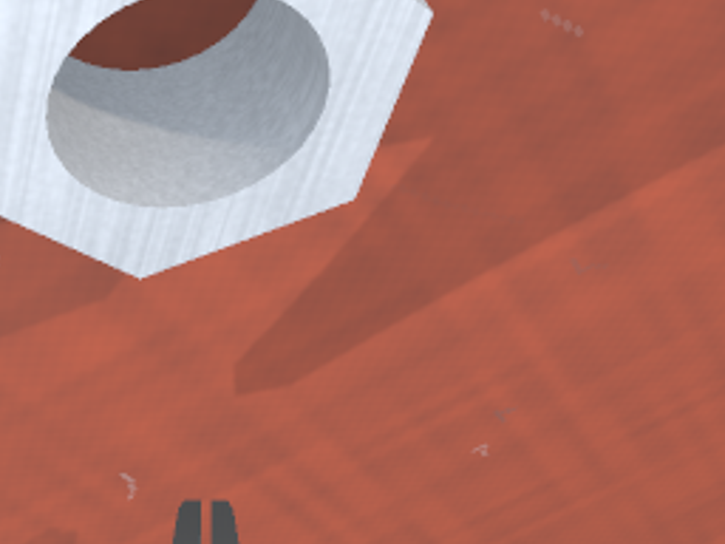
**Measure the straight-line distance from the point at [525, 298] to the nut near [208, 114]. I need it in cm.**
5.9cm

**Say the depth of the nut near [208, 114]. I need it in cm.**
10.1cm

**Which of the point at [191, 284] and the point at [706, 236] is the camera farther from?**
the point at [706, 236]

